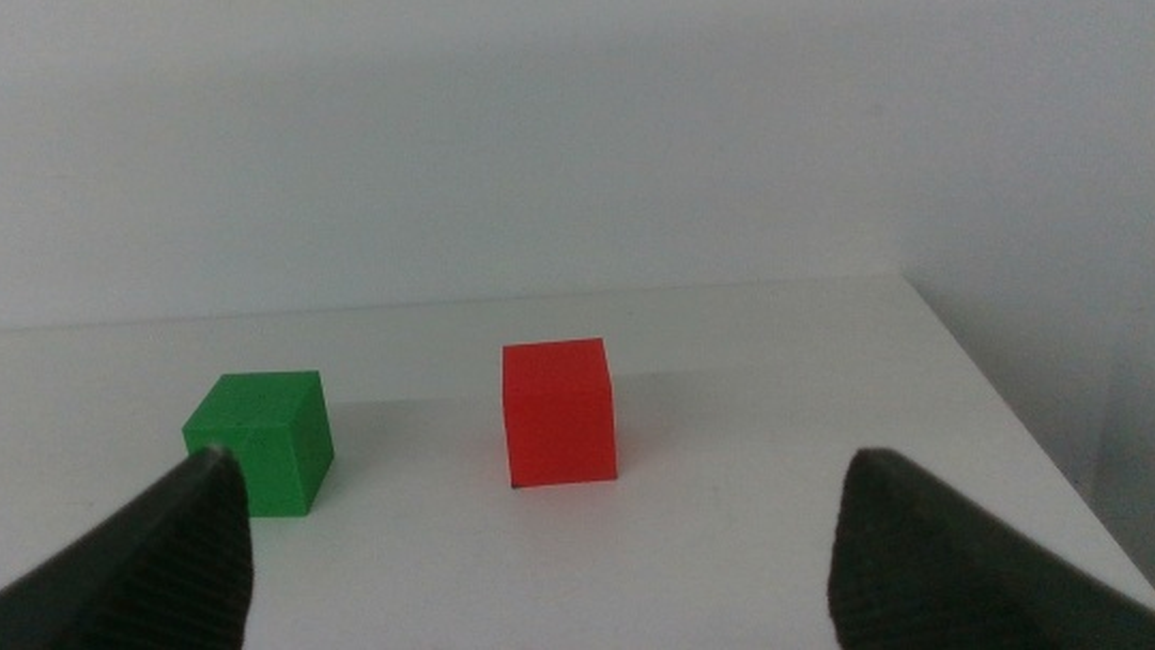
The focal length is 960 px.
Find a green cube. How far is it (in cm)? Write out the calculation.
Location: (259, 415)
Edge pixels: (258, 373), (258, 516)
Size in the image = 516 - 373 = 143 px
Physical size ~ 6.8 cm
Depth = focal length * physical size / size in the image = 960 * 6.8 / 143 = 45.7 cm
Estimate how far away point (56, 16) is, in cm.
60.3
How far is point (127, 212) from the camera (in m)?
0.651
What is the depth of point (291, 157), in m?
0.627
